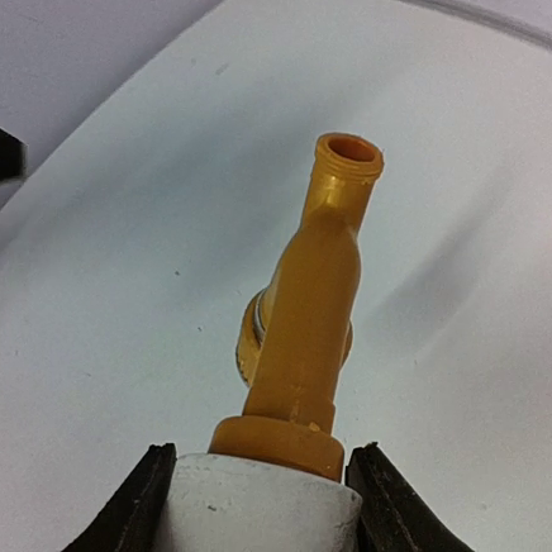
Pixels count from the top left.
Q1. How far laterally do the gripper fingers have to travel to be aligned with the white fitting at x=231, y=504, in cm? Answer in a sentence.
A1. Measured left/right from the fingertips, the white fitting at x=231, y=504 sits 0.8 cm left.

